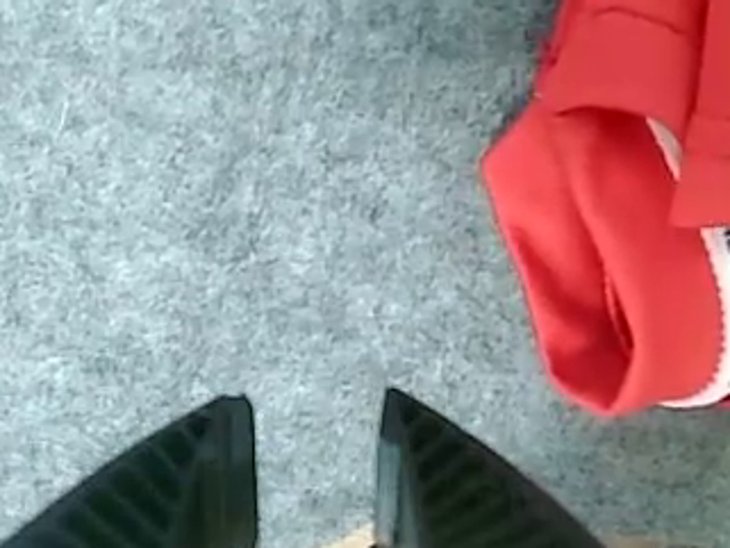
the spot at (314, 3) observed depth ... 137 mm.
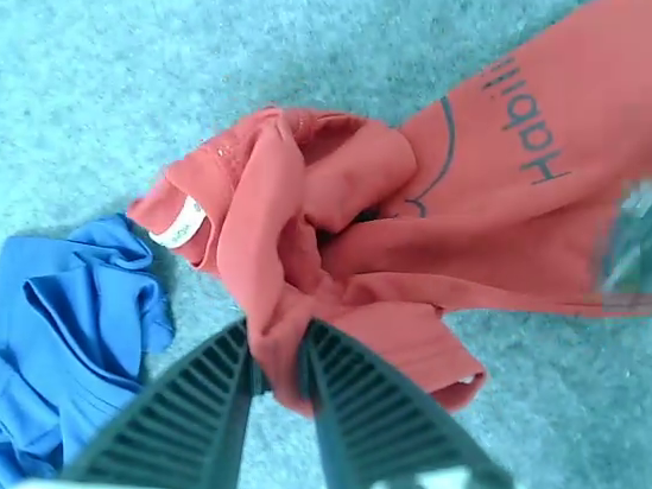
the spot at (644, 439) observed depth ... 269 mm.
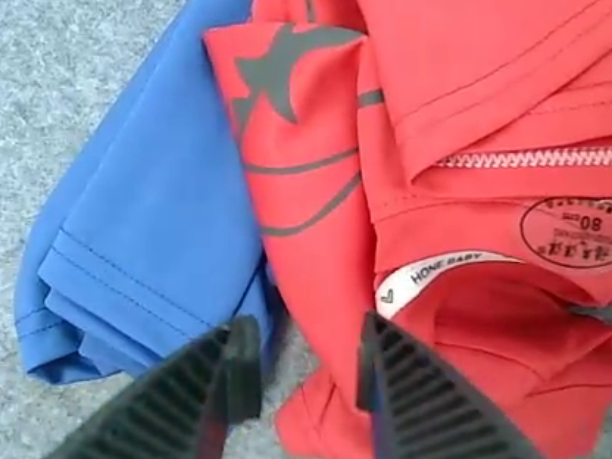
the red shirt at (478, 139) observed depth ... 179 mm.
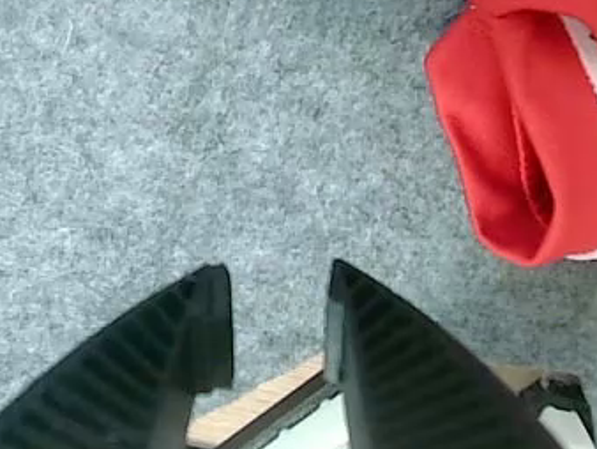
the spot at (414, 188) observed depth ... 165 mm.
